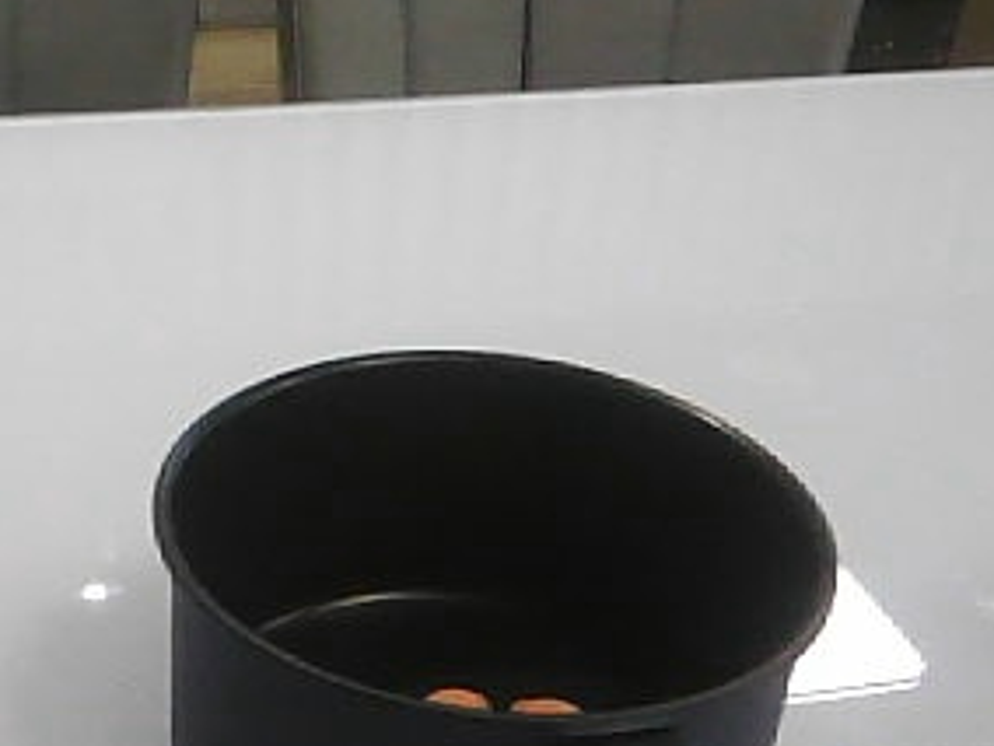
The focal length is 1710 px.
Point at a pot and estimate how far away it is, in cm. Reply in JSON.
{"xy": [537, 537], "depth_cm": 50.7}
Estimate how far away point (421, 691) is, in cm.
49.8
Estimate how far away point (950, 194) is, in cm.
86.1
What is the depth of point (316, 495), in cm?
50.6
